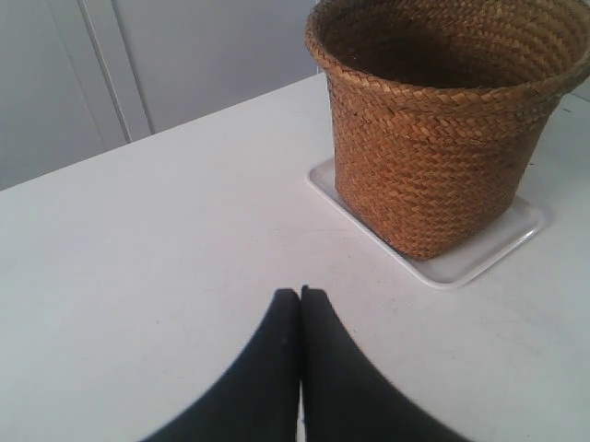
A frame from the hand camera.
Tell me the distance between the camera and the point at (x=285, y=227). No need to be exact. Say it as you would aloud. Five hundred fifty-three millimetres
Can you tell how far the point at (x=29, y=292) is from the camera? No need to be exact. Say it as you would aloud. Four hundred ninety-three millimetres
Which one's further back, the point at (x=515, y=202) or the point at (x=291, y=52)? The point at (x=291, y=52)
how far is the point at (x=100, y=201) from the point at (x=97, y=85) in real life
No need to be exact. Say it as you would aloud. Five hundred thirty-four millimetres
Work out how far the point at (x=405, y=46) is from the camera's viewpoint. No need to be exact. Say it as you would aloud. Five hundred fifty millimetres
Which is the closer of the two, the point at (x=100, y=201) or the point at (x=97, y=85)? The point at (x=100, y=201)
